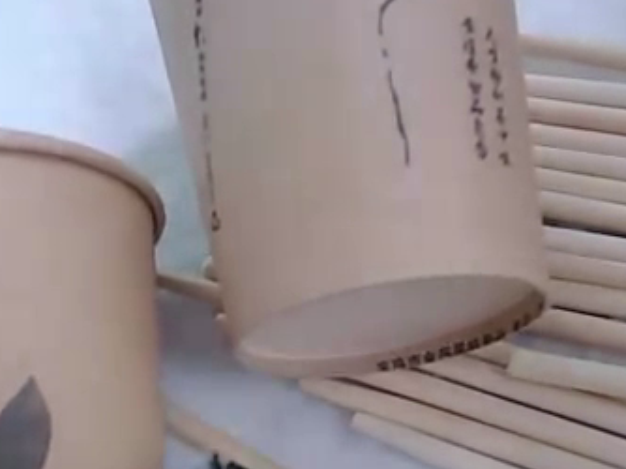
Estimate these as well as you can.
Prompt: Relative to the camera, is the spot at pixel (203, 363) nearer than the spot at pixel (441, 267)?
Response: no

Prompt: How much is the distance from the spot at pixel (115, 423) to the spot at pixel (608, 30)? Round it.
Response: 0.13 meters

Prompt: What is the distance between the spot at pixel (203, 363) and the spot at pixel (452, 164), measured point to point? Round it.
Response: 0.07 meters

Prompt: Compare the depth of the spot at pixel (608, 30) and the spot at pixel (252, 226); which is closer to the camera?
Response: the spot at pixel (252, 226)

